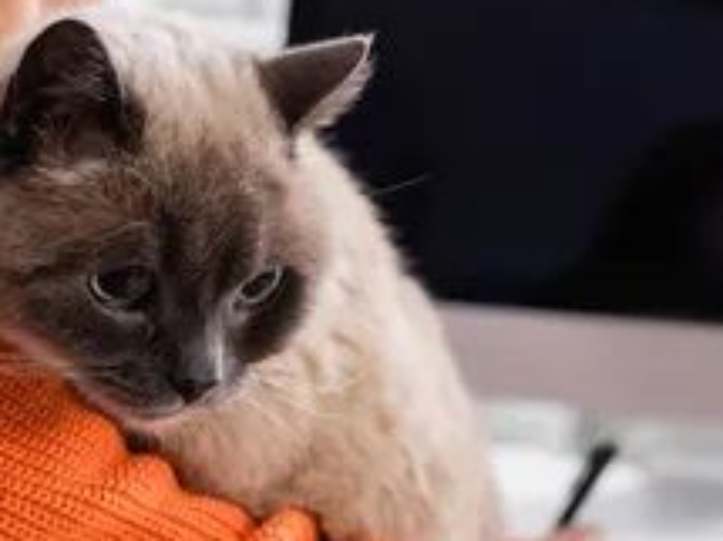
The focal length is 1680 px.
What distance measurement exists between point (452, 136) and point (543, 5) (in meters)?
0.14

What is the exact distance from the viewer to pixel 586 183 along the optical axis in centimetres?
151

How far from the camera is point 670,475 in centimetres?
165

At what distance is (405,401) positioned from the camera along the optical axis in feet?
3.48

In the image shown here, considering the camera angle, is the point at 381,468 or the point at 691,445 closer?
the point at 381,468

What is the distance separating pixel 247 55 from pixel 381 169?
0.53 metres

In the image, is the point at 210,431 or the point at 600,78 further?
the point at 600,78

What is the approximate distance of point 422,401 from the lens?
1080 mm

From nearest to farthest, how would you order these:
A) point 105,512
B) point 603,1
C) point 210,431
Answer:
1. point 105,512
2. point 210,431
3. point 603,1

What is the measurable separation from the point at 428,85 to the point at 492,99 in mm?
62

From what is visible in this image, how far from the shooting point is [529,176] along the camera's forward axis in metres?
1.53

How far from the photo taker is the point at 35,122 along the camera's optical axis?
937 millimetres

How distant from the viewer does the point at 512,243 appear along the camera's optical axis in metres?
1.54

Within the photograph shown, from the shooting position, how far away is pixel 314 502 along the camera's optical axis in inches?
38.6

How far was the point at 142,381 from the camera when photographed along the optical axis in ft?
2.97

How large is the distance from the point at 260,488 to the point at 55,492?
0.19 meters

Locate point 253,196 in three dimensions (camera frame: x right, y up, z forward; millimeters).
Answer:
(-63, 43, 982)

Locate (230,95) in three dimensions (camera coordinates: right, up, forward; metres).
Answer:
(-0.08, 0.10, 1.01)

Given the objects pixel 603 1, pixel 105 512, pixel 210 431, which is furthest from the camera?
pixel 603 1

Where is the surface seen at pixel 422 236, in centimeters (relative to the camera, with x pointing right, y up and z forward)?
(6, 3, 158)

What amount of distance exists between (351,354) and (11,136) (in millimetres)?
259

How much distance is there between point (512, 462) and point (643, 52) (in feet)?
1.79

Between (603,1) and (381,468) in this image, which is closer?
(381,468)
